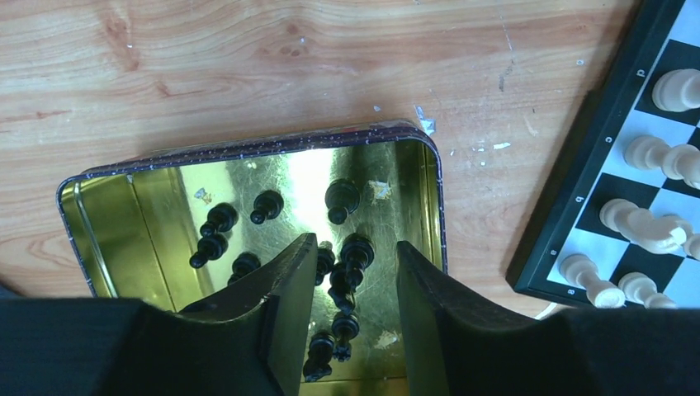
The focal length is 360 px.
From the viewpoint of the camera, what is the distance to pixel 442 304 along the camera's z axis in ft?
0.261

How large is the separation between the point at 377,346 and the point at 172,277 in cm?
13.9

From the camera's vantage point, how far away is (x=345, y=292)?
0.643 feet

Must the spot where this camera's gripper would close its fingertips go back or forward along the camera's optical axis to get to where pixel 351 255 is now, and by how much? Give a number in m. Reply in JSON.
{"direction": "forward", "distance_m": 0.052}

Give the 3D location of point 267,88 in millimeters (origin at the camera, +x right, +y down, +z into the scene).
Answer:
(-47, -60, 189)

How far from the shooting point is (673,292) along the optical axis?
0.643ft

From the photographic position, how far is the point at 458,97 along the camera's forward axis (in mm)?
186

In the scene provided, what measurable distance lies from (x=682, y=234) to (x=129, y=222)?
0.270 meters

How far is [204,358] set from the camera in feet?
0.159

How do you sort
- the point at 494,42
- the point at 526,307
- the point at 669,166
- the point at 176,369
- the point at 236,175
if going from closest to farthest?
the point at 176,369 → the point at 669,166 → the point at 494,42 → the point at 236,175 → the point at 526,307

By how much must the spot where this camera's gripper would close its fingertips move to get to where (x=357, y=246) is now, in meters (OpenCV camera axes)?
(0.001, 0.007, 0.054)

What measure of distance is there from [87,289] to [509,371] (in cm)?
28.0

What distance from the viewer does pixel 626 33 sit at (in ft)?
0.542

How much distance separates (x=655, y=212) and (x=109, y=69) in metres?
0.299

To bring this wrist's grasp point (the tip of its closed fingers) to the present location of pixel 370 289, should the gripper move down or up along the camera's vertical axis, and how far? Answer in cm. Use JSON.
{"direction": "down", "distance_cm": 3.6}

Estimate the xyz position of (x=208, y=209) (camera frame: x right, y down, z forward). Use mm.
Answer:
(-87, 5, 209)

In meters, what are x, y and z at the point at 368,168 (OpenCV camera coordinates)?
(0.007, -0.018, 0.195)

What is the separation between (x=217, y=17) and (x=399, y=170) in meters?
0.122

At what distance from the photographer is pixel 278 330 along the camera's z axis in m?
0.078

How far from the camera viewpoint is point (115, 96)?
0.639ft

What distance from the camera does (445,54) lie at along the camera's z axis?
179 millimetres

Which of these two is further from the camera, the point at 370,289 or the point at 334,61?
the point at 370,289

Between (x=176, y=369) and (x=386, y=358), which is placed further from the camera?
(x=386, y=358)

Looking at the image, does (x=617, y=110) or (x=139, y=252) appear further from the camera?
(x=139, y=252)

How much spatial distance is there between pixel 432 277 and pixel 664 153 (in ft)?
0.444

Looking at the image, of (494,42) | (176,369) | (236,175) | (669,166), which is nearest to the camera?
(176,369)

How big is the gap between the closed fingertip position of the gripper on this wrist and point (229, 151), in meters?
0.067
